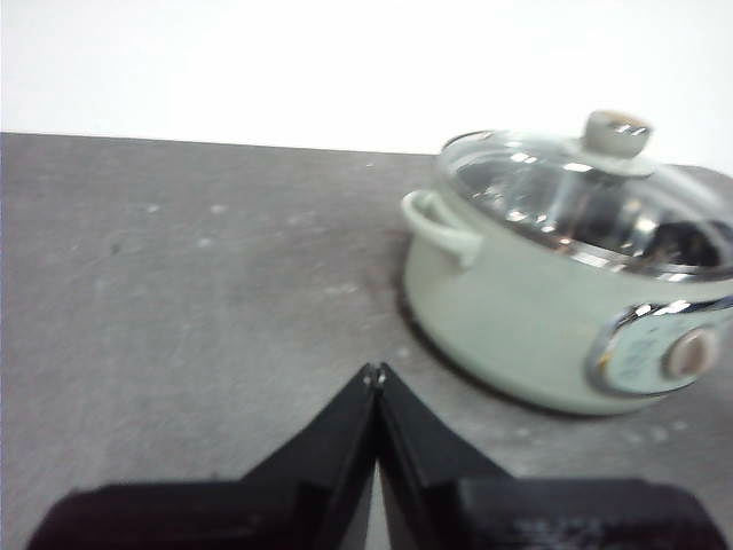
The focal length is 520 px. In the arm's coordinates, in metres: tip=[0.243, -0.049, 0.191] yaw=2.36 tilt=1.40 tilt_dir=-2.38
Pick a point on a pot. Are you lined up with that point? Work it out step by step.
Pot: at (568, 269)
Spot straight below the gripper: below the picture
Error right in the picture ≈ 0.126 m
Error up in the picture ≈ 0.174 m
Picture right, in the arm's axes = (cos(yaw), sin(yaw)) = (cos(2.36), sin(2.36)) = (-0.710, 0.704)
Picture up, in the arm's axes = (-sin(yaw), cos(yaw)) = (-0.704, -0.710)
Move = error right × picture right + error up × picture up = 0.126 × (-0.710, 0.704) + 0.174 × (-0.704, -0.710) = (-0.212, -0.035) m
New position = tip + move = (0.243, -0.049) + (-0.212, -0.035) = (0.031, -0.084) m
Length of the move = √((-0.212)² + (-0.035)²) = 0.215 m
Lined up (within 0.02 m)? 0.215 ≥ 0.02, so no
